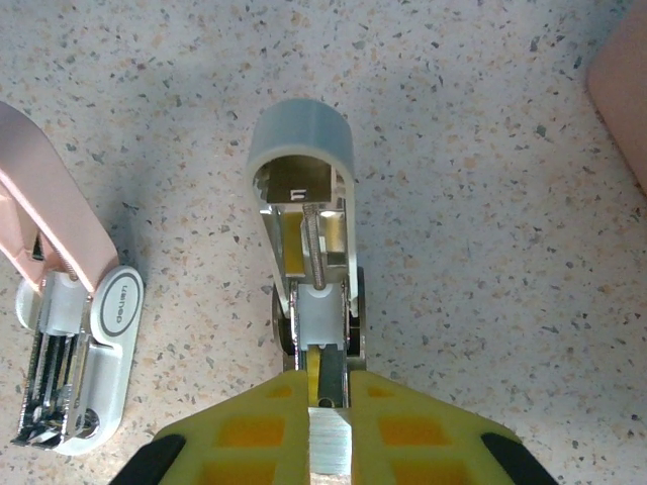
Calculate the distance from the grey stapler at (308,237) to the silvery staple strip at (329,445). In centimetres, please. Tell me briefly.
About 5.9 cm.

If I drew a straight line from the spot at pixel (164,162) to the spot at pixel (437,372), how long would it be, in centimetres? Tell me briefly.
Close to 12.3 cm.

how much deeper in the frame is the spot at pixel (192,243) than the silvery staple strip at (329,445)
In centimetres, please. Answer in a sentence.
Depth difference is 3.4 cm.

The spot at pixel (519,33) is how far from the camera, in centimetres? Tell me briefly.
Somewhere near 14.1 cm.

